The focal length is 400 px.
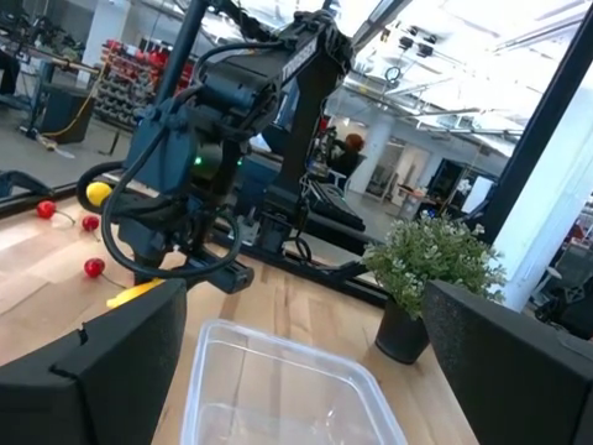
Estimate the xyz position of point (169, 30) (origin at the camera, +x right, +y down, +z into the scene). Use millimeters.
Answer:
(-1325, -2006, 4097)

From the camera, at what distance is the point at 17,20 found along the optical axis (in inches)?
134.67

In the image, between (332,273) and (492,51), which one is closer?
(332,273)

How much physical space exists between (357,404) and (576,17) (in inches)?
169.59

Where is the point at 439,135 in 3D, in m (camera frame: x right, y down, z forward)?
(1.575, -0.966, 4.551)

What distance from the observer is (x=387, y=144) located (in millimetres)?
4672

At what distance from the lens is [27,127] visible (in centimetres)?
334.8

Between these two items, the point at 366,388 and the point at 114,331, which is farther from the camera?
the point at 366,388

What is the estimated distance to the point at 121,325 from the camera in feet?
0.239

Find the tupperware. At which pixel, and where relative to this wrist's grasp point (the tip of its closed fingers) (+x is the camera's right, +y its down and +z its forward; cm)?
(285, 383), offset (-1.4, 14.2, 29.0)

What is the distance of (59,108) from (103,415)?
407.6 centimetres

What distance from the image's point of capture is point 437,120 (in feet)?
14.885

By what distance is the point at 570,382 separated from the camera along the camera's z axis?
0.209 ft

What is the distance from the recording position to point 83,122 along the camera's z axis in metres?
3.618

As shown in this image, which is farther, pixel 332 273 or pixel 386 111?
pixel 386 111

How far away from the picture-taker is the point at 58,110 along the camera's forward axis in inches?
134.25

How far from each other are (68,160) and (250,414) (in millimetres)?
3497

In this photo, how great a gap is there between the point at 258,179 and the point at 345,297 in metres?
0.318
